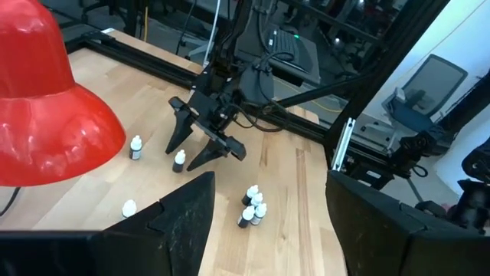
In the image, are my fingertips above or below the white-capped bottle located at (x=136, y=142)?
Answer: Below.
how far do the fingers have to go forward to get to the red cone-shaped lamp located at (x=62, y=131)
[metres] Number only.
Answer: 0.097
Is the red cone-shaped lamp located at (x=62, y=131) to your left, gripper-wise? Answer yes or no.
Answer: Yes.
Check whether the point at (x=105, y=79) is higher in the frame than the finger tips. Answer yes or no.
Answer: Yes.
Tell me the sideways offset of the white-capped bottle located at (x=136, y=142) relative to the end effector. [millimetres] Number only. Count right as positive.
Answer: -202
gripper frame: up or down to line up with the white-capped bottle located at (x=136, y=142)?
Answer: down
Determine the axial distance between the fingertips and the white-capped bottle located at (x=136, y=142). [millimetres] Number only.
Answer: 301
